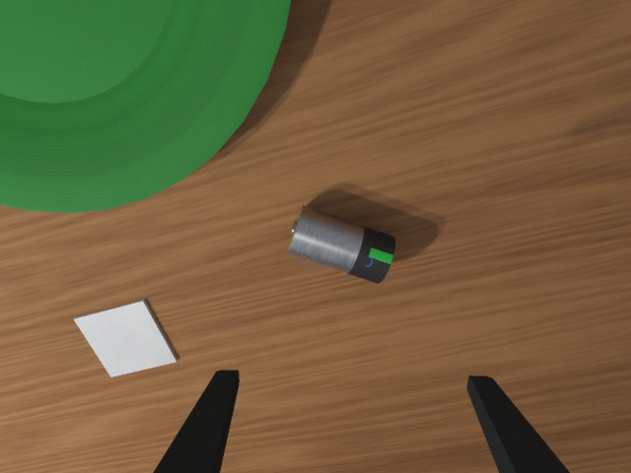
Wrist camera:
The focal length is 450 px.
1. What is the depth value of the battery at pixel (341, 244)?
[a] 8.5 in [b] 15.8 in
a
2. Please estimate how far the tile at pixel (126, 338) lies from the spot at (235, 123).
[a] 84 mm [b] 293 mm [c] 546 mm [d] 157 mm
d
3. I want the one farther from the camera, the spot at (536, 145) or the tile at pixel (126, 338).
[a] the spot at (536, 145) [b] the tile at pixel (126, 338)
b
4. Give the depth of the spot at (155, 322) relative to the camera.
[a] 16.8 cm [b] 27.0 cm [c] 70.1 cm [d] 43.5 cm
b
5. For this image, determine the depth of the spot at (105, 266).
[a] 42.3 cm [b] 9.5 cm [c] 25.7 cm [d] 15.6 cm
c
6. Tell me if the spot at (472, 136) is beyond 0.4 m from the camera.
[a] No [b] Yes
a
